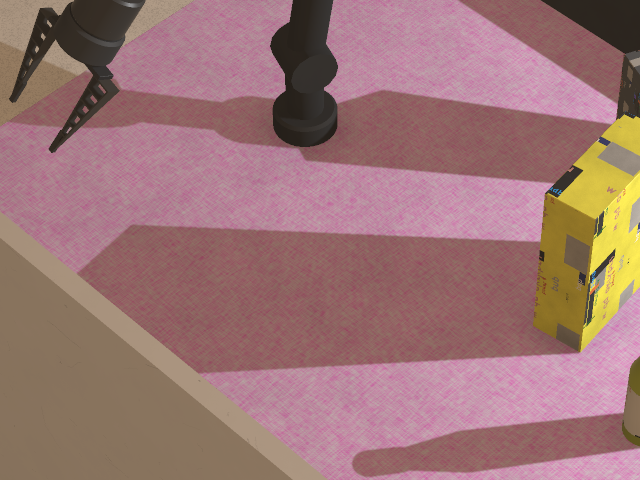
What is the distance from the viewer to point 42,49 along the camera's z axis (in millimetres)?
2705

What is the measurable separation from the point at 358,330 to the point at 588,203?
13.38 inches

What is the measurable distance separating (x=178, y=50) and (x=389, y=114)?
0.983ft

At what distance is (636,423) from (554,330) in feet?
0.57

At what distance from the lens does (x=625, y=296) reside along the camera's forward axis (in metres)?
2.72

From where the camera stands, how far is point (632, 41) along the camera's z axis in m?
3.27

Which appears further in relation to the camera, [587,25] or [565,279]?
[587,25]

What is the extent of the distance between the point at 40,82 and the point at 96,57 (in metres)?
1.63

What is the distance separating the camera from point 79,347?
203.5 cm

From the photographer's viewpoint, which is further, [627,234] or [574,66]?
[574,66]

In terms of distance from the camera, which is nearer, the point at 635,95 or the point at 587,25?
the point at 635,95

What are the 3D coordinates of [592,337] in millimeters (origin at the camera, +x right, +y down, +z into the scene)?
(317, 113, 2693)

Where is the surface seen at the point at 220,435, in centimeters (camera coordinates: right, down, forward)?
(-8.2, 16.2, 191.2)

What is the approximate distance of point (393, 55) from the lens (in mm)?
3020

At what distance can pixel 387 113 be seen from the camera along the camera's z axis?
2.95m

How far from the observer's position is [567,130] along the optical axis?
2.92 m

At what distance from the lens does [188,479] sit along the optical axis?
201.5 cm

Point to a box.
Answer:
(591, 238)
